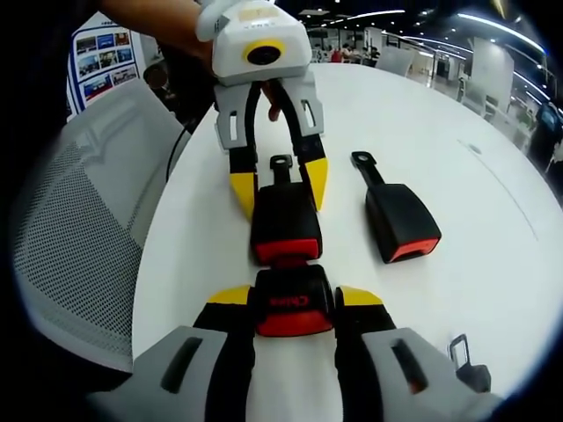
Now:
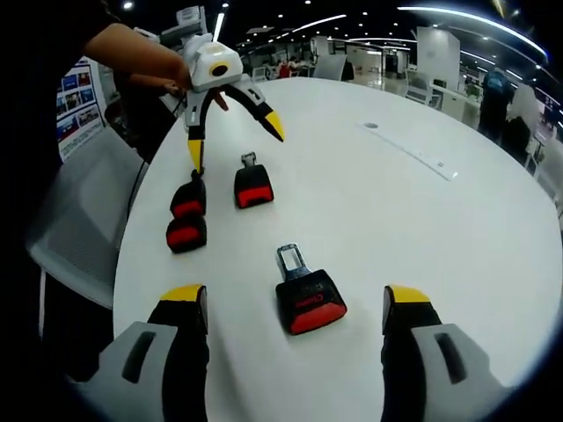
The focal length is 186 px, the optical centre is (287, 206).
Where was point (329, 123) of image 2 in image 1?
[437, 133]
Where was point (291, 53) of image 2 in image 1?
[344, 40]
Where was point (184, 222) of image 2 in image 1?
[318, 306]
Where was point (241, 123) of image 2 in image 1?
[326, 103]
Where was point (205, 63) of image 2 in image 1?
moved
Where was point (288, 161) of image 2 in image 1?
[426, 182]
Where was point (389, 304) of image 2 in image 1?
on the gripper
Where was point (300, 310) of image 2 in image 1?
moved
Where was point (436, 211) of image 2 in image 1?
out of view
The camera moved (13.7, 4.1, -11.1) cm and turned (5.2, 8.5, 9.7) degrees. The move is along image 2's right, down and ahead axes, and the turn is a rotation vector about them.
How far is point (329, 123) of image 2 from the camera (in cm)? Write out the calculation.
In image 1: (437, 133)
Lens distortion: too large to triangulate
Estimated depth ≈ 44.8 cm
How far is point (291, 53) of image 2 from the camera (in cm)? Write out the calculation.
In image 1: (344, 40)
Lens distortion: too large to triangulate
Estimated depth ≈ 436.0 cm
